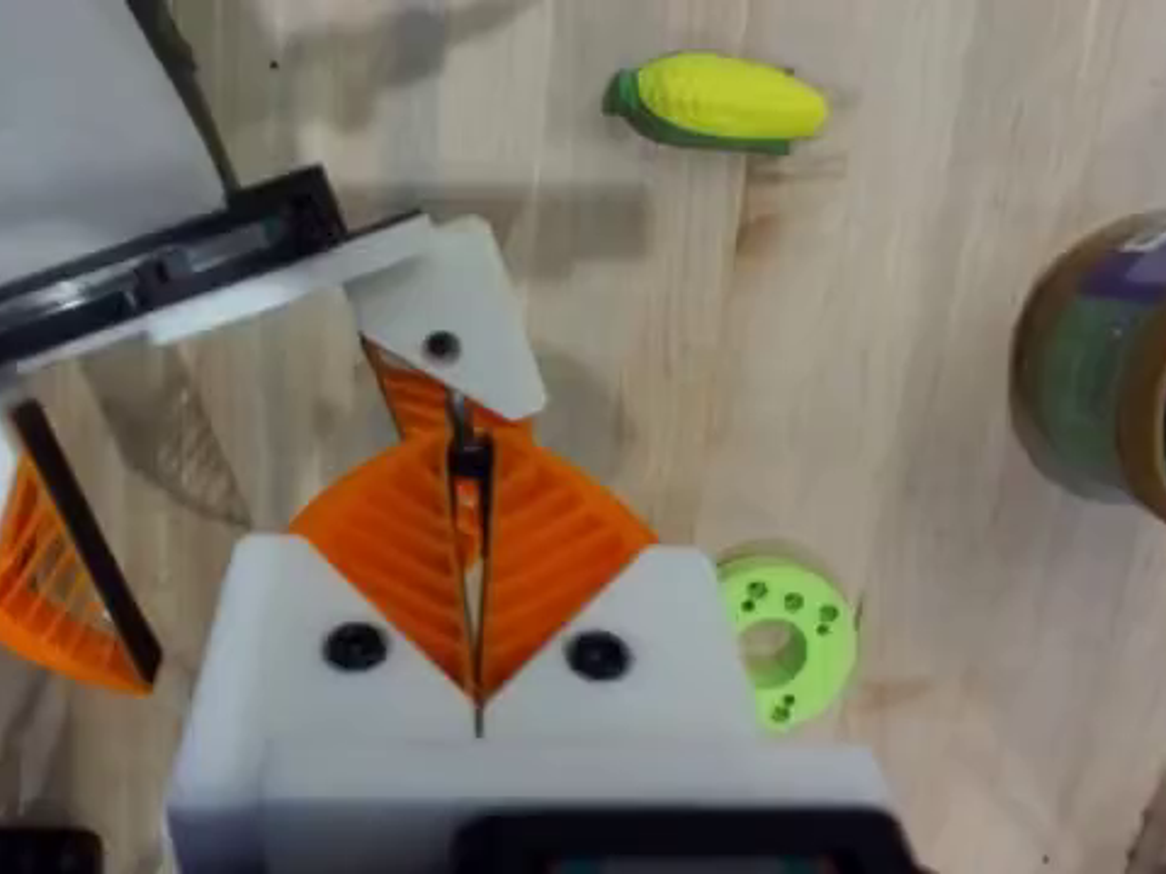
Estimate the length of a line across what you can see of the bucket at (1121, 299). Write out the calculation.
Actual size ≈ 12.4 cm
Edges: (1116, 222), (1116, 496)
Size in the image = 496 − 222 = 274 px
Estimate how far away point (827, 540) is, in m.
0.439
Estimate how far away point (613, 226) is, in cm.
39.9
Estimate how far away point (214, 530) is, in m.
0.424
